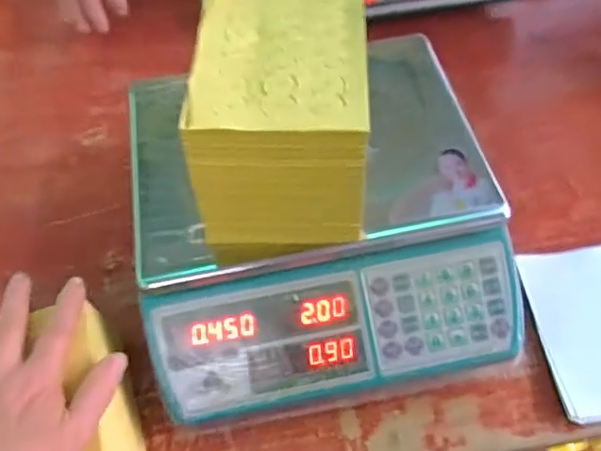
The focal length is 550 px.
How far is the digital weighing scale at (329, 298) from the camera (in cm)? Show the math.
Endpoints: (135, 271), (509, 204)
Actual size ≈ 34.2 cm
Size in the image = √((509 − 135)² + (271 − 204)²) = 380 px
Distance from the camera = focal length × actual size / size in the image = 550 × 34.2 / 380 = 49.5 cm
